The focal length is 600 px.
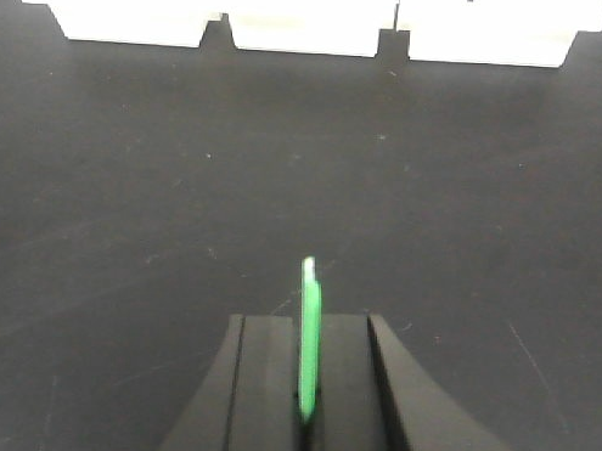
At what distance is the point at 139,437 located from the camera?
0.331m

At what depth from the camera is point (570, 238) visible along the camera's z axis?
399 mm

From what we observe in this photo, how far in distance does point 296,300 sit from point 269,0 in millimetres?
253

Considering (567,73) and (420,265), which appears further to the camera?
(567,73)

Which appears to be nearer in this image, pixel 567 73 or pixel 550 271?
pixel 550 271

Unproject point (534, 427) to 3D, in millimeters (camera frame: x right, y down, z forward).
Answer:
(124, 107, 325)

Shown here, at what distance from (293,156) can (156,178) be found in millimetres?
104

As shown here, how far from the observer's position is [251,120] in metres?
0.482

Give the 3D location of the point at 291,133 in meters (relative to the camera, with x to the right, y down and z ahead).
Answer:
(-0.008, -0.073, 0.472)

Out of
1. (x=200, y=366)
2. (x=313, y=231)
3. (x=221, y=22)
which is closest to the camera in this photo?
(x=200, y=366)

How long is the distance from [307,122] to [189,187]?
11.0cm

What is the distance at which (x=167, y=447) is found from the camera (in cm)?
7.9

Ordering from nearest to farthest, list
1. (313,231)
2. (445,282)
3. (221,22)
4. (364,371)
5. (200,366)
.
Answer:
(364,371) < (200,366) < (445,282) < (313,231) < (221,22)

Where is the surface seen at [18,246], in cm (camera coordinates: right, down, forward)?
(-19.2, 1.4, 41.4)

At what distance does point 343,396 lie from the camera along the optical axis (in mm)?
98

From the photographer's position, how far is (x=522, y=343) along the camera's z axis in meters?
0.355

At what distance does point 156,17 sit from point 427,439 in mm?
513

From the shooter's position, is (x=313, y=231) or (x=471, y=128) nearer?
(x=313, y=231)

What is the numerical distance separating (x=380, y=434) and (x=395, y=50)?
1.595ft

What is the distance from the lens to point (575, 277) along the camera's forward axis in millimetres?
381

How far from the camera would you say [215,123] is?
18.97 inches

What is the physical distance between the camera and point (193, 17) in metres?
0.520

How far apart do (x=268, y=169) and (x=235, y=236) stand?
0.065 m
